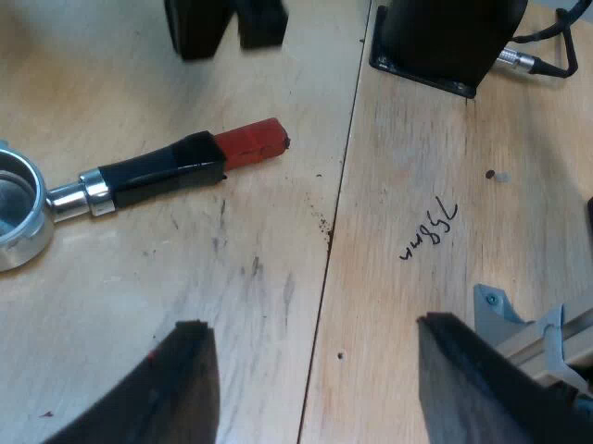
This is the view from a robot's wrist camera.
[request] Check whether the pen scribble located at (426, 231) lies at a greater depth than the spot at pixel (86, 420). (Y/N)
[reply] Y
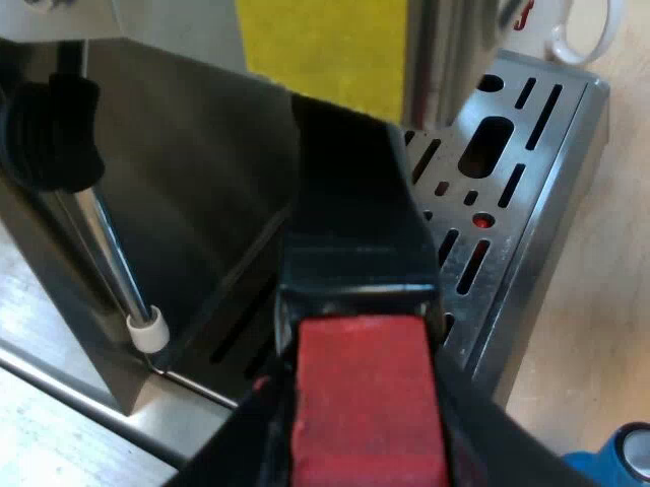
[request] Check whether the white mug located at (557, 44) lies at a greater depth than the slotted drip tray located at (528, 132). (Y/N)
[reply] Y
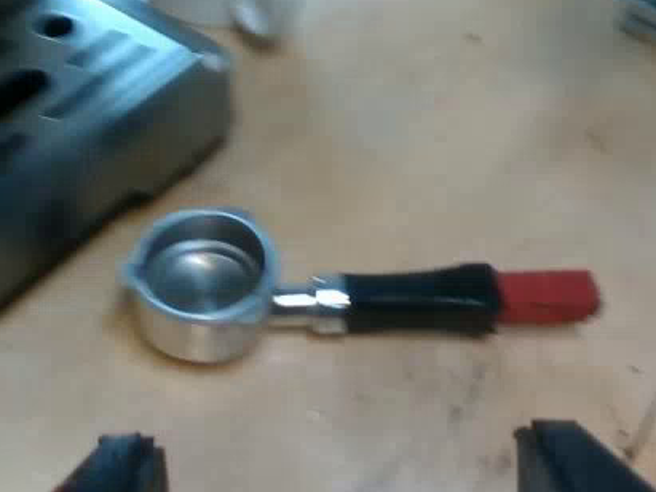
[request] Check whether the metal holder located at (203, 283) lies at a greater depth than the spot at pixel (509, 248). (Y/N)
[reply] N
